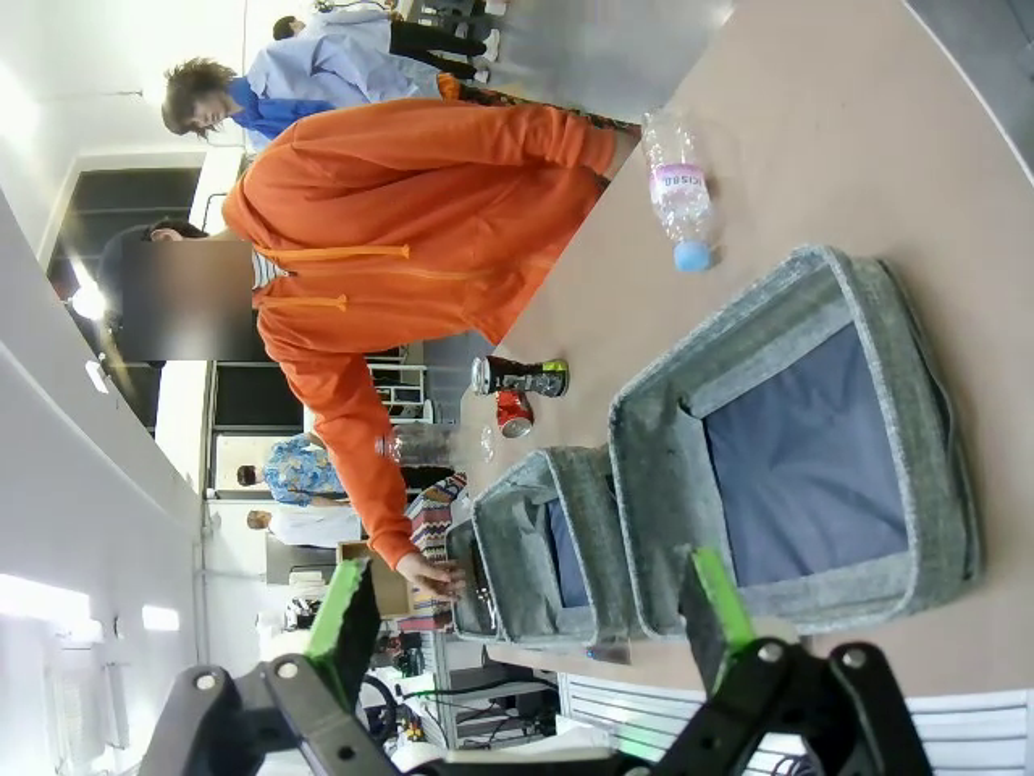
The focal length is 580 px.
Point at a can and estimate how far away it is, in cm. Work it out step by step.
Location: (493, 372)
Edge pixels: (472, 375), (567, 377)
Size in the image = sqrt((567 - 472)^2 + (377 - 375)^2) = 95 px
Physical size ≈ 13.3 cm
Distance from the camera = focal length * physical size / size in the image = 580 * 13.3 / 95 = 81.2 cm
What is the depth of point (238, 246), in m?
0.920
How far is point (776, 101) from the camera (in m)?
0.414
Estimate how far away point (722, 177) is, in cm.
49.3
